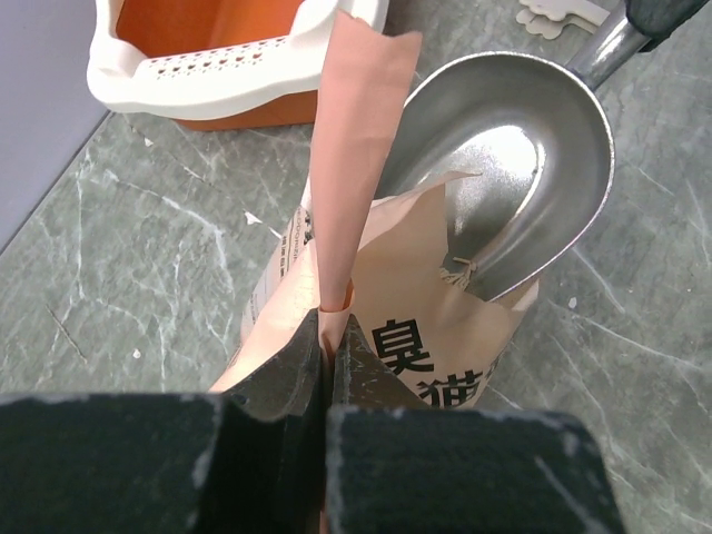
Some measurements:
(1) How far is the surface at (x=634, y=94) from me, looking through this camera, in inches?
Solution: 13.4 in from the camera.
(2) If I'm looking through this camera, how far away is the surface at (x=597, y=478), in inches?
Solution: Looks like 1.2 in.
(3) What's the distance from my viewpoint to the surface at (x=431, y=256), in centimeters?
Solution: Looks like 17.7 cm.
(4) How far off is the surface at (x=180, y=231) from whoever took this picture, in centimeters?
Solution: Looks like 45.9 cm.
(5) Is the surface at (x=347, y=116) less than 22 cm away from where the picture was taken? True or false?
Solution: true
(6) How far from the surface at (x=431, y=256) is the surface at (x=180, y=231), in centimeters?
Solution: About 35.6 cm.
